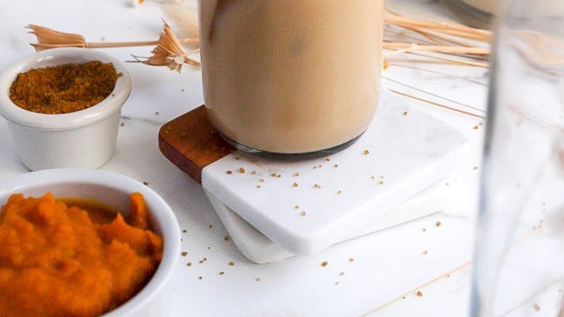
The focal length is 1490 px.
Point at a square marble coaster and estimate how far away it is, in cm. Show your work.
Position in the image: (337, 184)
Edge pixels: (221, 219), (466, 144)
Apparent span = √((466 − 221)² + (219 − 144)²) = 256 px
Actual span ≈ 9.8 cm
Depth = focal length × actual span / apparent span = 1490 × 9.8 / 256 = 57.0 cm
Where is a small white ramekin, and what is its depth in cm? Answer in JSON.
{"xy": [65, 127], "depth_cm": 58.3}
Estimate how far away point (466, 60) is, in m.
0.688
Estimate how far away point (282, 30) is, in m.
0.552
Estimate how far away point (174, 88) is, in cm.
67.0
